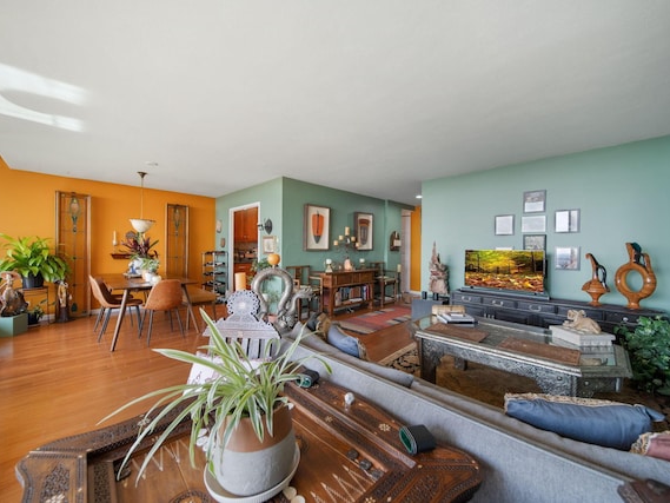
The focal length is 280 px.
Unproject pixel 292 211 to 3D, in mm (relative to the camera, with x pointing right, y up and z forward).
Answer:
(-718, 688, 4755)

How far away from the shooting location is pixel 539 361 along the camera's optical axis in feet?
5.78

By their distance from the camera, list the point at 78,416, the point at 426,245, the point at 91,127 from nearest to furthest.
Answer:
the point at 78,416 → the point at 91,127 → the point at 426,245

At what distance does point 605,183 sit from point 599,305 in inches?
55.8

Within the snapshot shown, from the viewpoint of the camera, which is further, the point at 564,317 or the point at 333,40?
the point at 564,317

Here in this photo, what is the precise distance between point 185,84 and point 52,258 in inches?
163

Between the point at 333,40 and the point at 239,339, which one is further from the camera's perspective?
the point at 333,40

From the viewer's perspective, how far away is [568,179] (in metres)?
3.40

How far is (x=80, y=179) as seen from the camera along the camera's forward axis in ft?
15.8

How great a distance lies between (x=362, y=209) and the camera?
6.11 metres

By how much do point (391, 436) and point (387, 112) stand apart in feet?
7.89

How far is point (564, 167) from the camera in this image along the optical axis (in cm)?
342

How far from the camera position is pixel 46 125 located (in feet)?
8.97

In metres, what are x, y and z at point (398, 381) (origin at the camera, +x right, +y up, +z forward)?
(0.28, -0.56, 1.19)

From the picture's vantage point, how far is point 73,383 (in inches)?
96.8

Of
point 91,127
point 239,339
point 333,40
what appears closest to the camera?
point 239,339

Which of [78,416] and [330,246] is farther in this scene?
[330,246]

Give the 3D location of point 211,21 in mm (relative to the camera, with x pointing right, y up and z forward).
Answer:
(-654, 1221, 1478)

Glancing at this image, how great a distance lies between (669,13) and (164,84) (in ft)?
9.84

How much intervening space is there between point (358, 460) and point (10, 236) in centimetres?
609

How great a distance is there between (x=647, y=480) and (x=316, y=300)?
4681 millimetres

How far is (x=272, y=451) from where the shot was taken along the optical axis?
0.69 metres

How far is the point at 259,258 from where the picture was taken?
16.7ft
